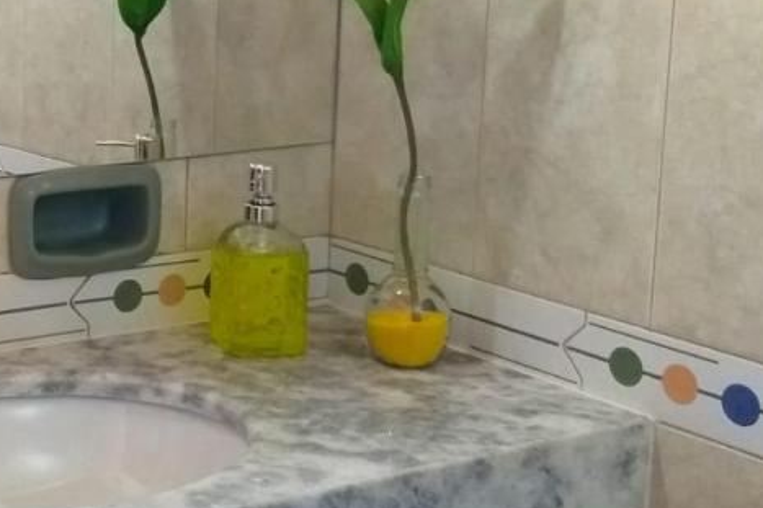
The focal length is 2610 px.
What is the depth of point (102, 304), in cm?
240.1
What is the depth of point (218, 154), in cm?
246.8
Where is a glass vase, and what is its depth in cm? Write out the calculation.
Position in the image: (409, 291)
Opposite edges: (406, 366), (417, 175)
Size in the image = sqrt((417 - 406)^2 + (366 - 175)^2) = 191 px
Real size ≈ 17.0 cm
Depth = focal length * real size / size in the image = 2610 * 17.0 / 191 = 232.3 cm
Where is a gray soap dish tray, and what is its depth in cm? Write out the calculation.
Position in the image: (82, 221)
Opposite edges: (8, 237), (157, 203)
Size in the image = sqrt((157 - 8)^2 + (237 - 203)^2) = 153 px
Real size ≈ 14.0 cm
Depth = focal length * real size / size in the image = 2610 * 14.0 / 153 = 238.8 cm
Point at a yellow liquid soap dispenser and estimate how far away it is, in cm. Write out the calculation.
Position in the image: (260, 281)
Opposite edges: (258, 164), (262, 358)
Size in the image = sqrt((262 - 258)^2 + (358 - 164)^2) = 194 px
Real size ≈ 17.4 cm
Depth = focal length * real size / size in the image = 2610 * 17.4 / 194 = 234.1 cm
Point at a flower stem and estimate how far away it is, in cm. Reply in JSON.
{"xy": [396, 77], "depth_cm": 232.8}
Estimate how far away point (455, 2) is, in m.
2.363
